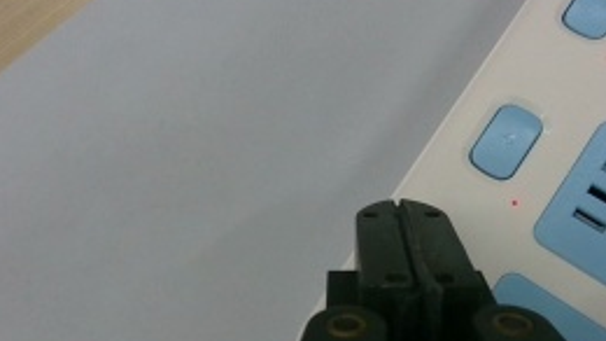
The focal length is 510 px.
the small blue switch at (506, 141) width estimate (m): 0.01
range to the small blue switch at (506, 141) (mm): 120
